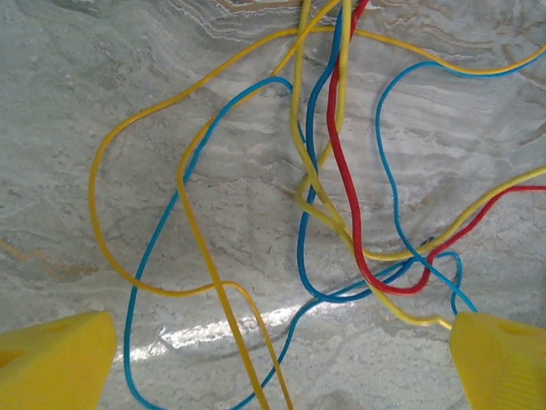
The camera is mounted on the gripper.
Question: What's the z-distance of the spot at pixel (224, 395) from the camera? Use m. Leave out the unit.
Answer: 0.141

Question: Check whether the spot at pixel (355, 44) lies at a greater depth than the spot at pixel (476, 126).
Answer: no

Question: Give me the depth of the spot at pixel (72, 96). Use m. Leave out the unit.
Answer: 0.113

Question: Depth-wise, which is further back, the spot at pixel (56, 335) or the spot at pixel (497, 91)?
Answer: spot at pixel (497, 91)

Question: How far is the spot at pixel (497, 91) from the spot at pixel (56, 335)? Use m. Leave out the unit.
Answer: 0.204

Question: Estimate the true distance between the spot at pixel (476, 126) and the spot at pixel (72, 96). Use m. Leave out the unit.
Answer: 0.176

